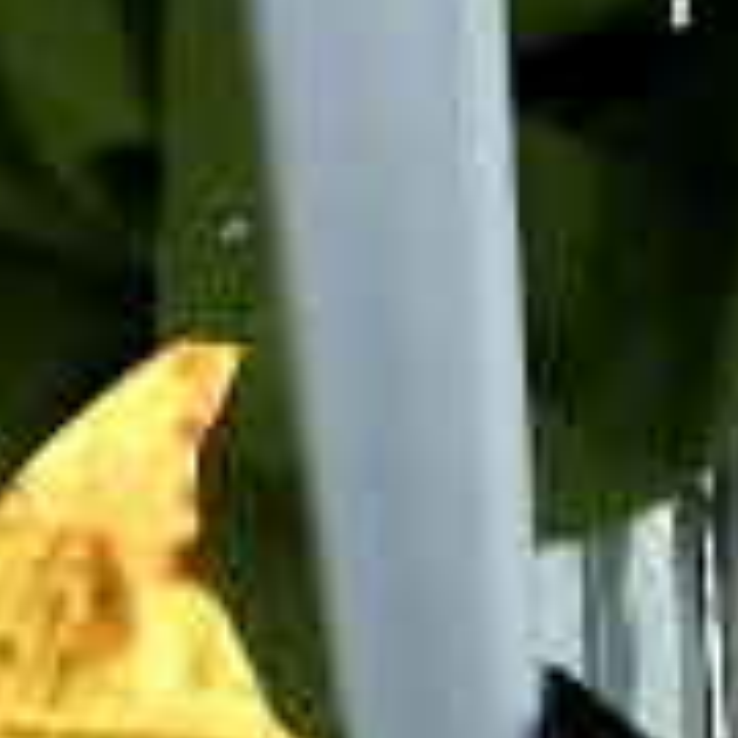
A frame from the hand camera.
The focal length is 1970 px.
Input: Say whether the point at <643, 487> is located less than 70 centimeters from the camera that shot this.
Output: Yes.
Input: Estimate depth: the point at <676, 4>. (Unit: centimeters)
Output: 29.6 centimeters.
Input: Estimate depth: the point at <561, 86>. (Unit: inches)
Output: 12.0 inches.
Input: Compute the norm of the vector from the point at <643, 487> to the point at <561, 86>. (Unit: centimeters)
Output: 6.4 centimeters.
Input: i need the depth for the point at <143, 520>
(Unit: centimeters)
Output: 31.2 centimeters.
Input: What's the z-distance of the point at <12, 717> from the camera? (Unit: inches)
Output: 12.1 inches.
